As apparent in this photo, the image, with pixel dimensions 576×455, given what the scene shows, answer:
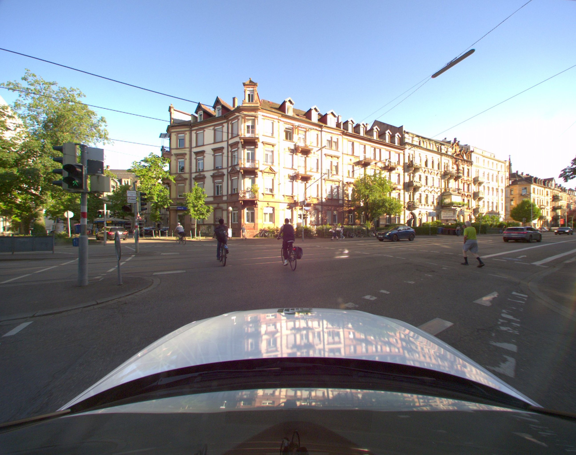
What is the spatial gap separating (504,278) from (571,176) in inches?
1614

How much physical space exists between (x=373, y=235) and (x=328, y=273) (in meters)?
24.1

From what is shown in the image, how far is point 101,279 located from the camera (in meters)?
5.53

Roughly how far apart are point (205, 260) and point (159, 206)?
2302cm

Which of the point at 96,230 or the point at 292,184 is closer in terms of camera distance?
the point at 292,184

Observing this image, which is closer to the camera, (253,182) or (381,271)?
(381,271)

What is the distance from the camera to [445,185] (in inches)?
1811

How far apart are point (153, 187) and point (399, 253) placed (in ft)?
99.7

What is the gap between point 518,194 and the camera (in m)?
71.2

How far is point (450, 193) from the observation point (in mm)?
44665

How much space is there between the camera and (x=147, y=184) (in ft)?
89.3

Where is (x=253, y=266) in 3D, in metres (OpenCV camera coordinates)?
(-1.39, 1.43, 7.73)

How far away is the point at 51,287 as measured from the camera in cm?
492

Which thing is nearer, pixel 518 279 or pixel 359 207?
pixel 518 279

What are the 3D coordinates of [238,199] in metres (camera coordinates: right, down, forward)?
(-6.68, -3.29, 26.80)

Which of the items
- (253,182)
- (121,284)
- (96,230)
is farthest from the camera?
(96,230)

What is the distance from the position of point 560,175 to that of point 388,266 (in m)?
41.8

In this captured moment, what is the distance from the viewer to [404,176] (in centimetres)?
3983

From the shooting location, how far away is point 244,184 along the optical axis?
26478 mm

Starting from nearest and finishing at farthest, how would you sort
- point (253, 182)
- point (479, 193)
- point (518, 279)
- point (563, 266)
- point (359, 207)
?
point (518, 279) → point (563, 266) → point (253, 182) → point (359, 207) → point (479, 193)

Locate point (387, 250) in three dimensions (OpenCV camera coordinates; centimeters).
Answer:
(584, 150, 1322)

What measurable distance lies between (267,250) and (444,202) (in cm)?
4633

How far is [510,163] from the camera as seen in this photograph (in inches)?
2378
